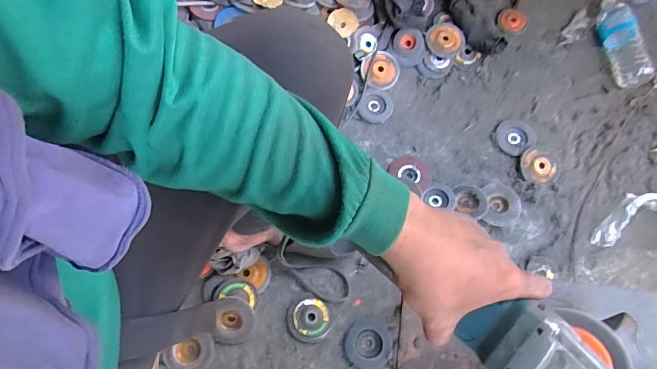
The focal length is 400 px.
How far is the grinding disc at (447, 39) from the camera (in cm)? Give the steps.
Endpoints: (425, 39), (465, 39)
Physical size: about 10.1 cm
Size in pixels = 465 - 425 = 40 px
Depth = focal length * physical size / size in pixels = 400 * 10.1 / 40 = 101.0 cm
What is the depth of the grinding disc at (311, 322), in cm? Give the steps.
Endpoints: (307, 296), (307, 343)
Physical size: about 9.7 cm
Size in pixels = 343 - 296 = 47 px
Depth = focal length * physical size / size in pixels = 400 * 9.7 / 47 = 82.6 cm
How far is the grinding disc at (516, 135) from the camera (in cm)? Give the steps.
Endpoints: (499, 122), (523, 152)
Physical size: about 9.1 cm
Size in pixels = sqrt((523 - 499)^2 + (152 - 122)^2) = 38 px
Depth = focal length * physical size / size in pixels = 400 * 9.1 / 38 = 95.8 cm
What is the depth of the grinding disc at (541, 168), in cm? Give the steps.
Endpoints: (518, 165), (558, 165)
Physical size: about 9.2 cm
Size in pixels = 558 - 518 = 40 px
Depth = focal length * physical size / size in pixels = 400 * 9.2 / 40 = 92.0 cm
